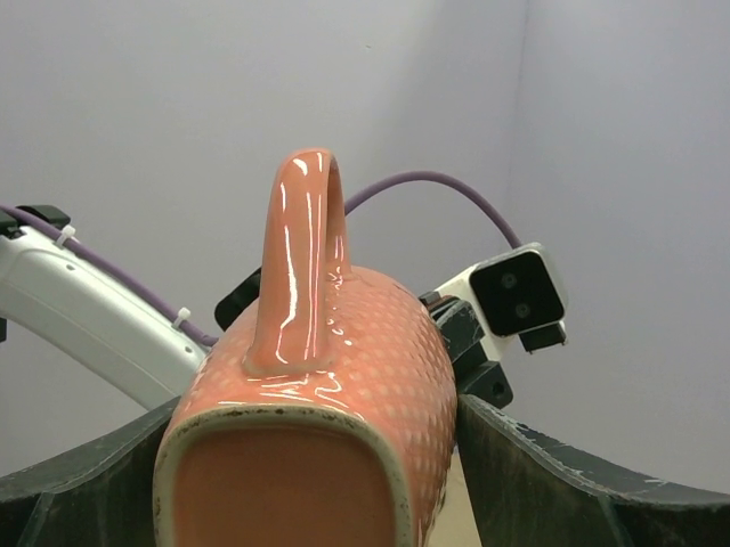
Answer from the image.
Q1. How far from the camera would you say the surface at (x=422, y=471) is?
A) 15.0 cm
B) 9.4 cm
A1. B)

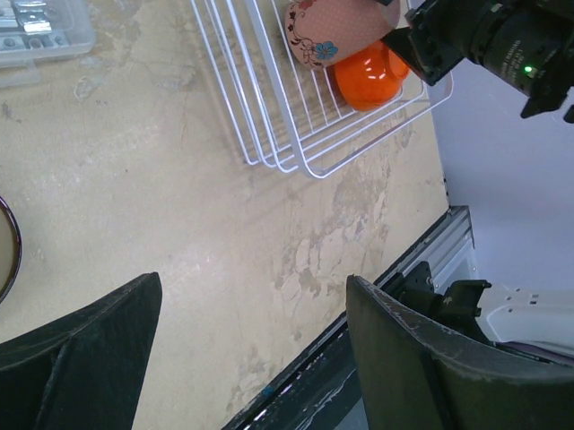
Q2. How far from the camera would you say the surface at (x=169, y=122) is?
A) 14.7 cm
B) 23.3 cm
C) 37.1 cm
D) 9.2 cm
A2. C)

